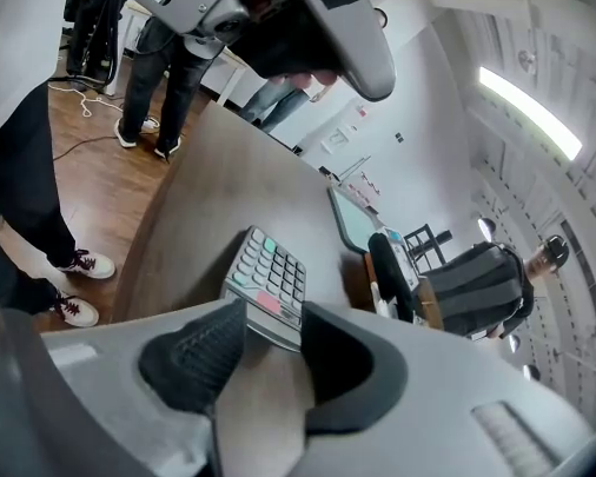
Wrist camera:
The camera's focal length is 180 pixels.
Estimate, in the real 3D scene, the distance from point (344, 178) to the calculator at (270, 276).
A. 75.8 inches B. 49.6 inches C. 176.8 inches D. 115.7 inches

D

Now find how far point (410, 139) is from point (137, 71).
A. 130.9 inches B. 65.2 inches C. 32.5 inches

A

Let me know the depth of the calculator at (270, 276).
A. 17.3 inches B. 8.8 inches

B

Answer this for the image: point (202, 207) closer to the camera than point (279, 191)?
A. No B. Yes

B

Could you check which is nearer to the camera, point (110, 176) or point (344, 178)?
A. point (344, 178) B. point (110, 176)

B

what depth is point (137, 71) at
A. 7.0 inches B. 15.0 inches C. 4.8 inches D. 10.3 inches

B

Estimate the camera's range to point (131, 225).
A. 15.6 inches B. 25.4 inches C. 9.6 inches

B

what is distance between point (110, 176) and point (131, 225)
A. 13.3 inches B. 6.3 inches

A

